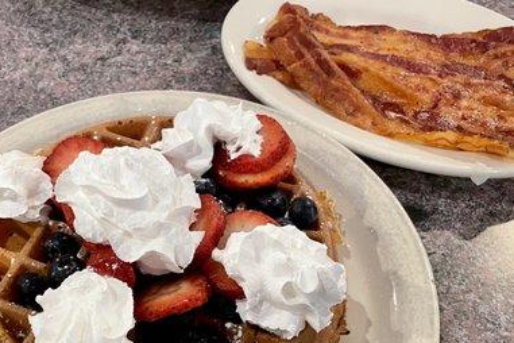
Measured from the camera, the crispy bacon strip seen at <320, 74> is 702 millimetres away.
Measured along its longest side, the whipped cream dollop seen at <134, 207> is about 66 millimetres.
